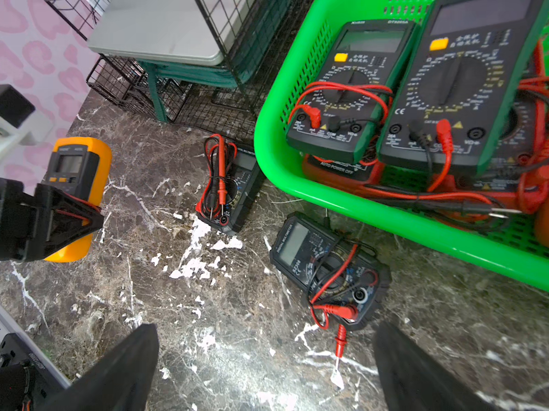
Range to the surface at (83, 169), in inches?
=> The range from the camera to the surface at (83, 169) is 9.9 inches.
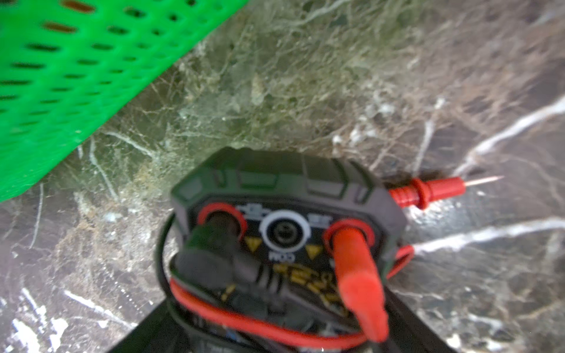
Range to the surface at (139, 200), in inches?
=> The range from the camera to the surface at (139, 200) is 4.9 inches.
